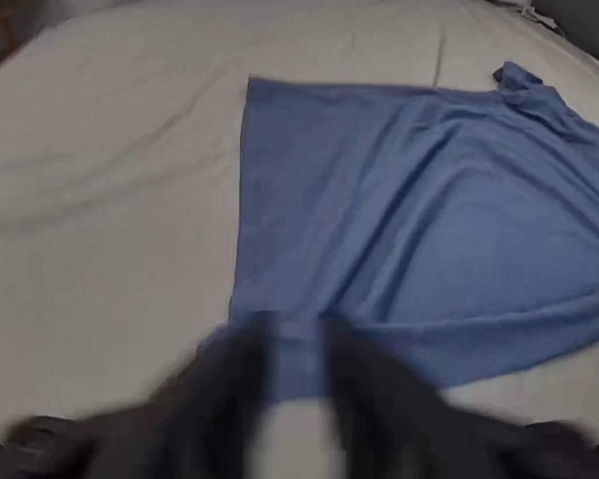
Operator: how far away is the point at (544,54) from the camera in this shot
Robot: 68.1 centimeters
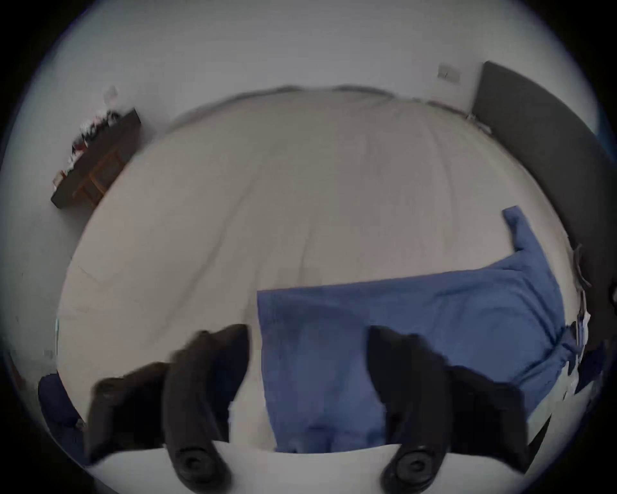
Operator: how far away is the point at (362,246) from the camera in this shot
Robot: 20.1 centimeters
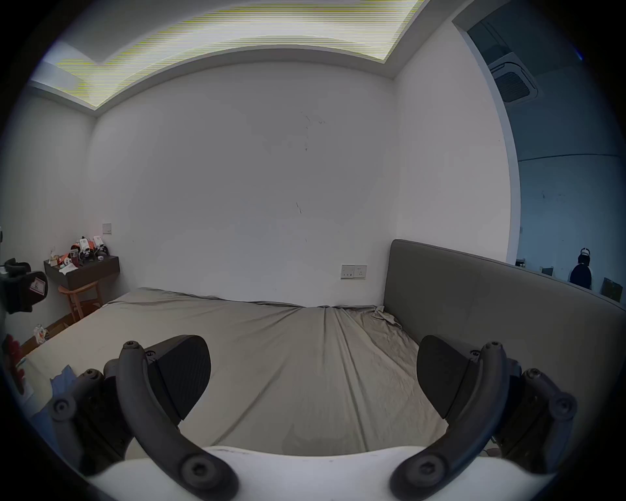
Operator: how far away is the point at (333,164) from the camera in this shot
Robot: 110.2 centimeters
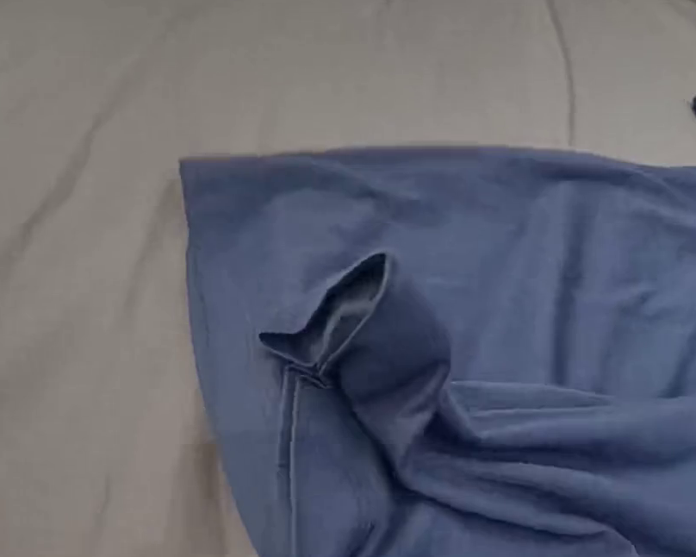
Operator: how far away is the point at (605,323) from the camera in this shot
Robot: 22.7 centimeters
